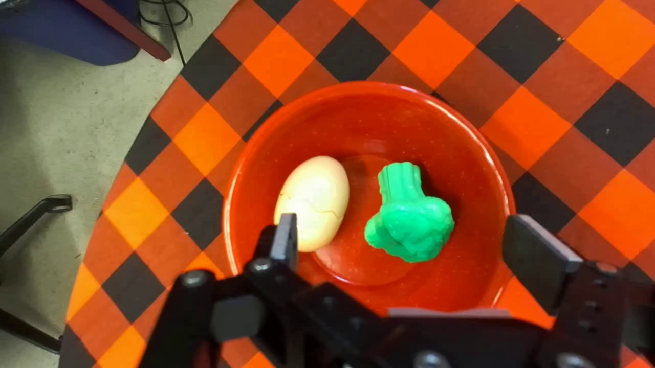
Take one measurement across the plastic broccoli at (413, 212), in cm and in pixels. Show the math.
Real size: about 4.9 cm
Endpoints: (402, 257), (421, 180)
Size in the image = sqrt((421 - 402)^2 + (257 - 180)^2) = 79 px
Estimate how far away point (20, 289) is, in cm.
112.8
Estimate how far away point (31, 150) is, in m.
1.138
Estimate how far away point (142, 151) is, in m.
0.296
